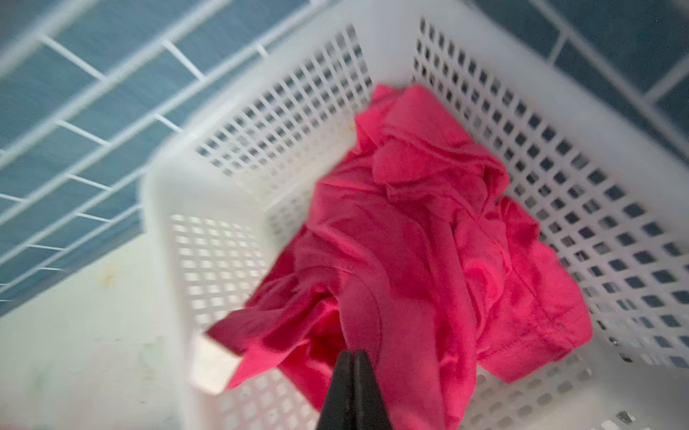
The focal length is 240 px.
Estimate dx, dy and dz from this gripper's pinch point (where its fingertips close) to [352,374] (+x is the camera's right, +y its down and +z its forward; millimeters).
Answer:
(2, -4, -15)

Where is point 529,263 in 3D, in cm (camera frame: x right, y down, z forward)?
(12.8, 2.6, 17.2)

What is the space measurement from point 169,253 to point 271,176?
11.7 cm

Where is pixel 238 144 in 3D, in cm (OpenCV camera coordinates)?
(-10.2, -6.8, 22.0)

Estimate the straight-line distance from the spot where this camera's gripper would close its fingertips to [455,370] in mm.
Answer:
87

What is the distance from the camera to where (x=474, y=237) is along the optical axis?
0.166 metres

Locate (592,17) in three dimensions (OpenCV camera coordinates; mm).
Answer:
(136, -110, 136)

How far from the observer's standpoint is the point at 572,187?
0.466ft

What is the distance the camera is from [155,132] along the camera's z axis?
0.862 ft

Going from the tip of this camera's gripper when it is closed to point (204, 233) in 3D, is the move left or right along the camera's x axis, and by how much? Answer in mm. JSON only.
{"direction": "left", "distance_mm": 123}

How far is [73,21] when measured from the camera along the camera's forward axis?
0.173 meters

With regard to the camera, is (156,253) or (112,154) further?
(112,154)

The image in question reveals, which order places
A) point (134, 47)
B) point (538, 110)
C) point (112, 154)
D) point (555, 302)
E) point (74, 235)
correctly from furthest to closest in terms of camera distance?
point (74, 235), point (112, 154), point (134, 47), point (555, 302), point (538, 110)

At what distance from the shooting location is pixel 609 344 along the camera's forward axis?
0.537 feet

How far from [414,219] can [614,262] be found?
0.373 feet

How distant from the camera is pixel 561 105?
0.411ft

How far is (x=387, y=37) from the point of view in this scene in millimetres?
199

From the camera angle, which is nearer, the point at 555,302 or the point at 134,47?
the point at 555,302

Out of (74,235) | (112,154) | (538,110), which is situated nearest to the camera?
(538,110)

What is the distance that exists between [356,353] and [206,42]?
26.3 centimetres

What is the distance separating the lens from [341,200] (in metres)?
0.189

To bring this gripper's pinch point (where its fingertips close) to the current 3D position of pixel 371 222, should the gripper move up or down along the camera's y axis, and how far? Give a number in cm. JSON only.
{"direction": "up", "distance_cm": 5.1}

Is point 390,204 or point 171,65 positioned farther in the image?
point 171,65

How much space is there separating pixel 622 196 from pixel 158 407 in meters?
0.425

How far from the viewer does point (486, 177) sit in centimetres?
17.9

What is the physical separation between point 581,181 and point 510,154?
4.7 centimetres

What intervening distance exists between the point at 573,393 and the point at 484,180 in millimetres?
156
